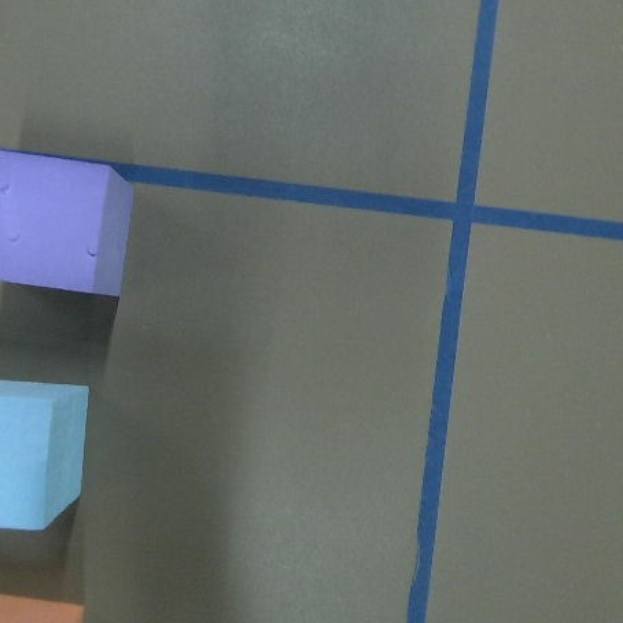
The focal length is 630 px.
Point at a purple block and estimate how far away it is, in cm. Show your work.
Pixel: (50, 218)
Endpoints: (40, 286), (58, 158)
Span in pixels = √((58 - 40)² + (286 - 158)²) = 129 px
Real span ≈ 6.0 cm
Distance from the camera = focal length × real span / span in pixels = 630 × 6.0 / 129 = 29.3 cm
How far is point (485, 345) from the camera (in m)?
0.348
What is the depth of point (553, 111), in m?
0.353
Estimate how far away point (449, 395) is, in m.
0.347
